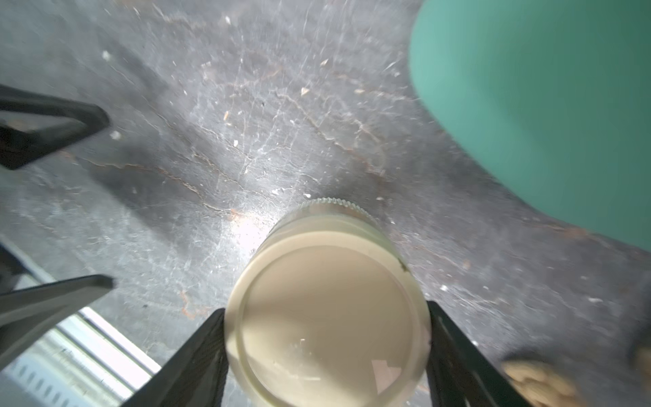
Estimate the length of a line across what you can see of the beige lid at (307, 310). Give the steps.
Real size ≈ 7.5 cm
Opposite edges: (226, 311), (426, 310)
Size in pixels = sqrt((426 - 226)^2 + (311 - 310)^2) = 200 px
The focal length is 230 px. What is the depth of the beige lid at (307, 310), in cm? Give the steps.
Distance = focal length * real size / size in pixels = 230 * 7.5 / 200 = 8.6 cm
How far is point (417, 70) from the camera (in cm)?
15.7
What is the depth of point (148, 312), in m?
0.218
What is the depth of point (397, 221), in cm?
18.4
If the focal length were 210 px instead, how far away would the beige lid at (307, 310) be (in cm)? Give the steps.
Distance = focal length * real size / size in pixels = 210 * 7.5 / 200 = 7.9 cm
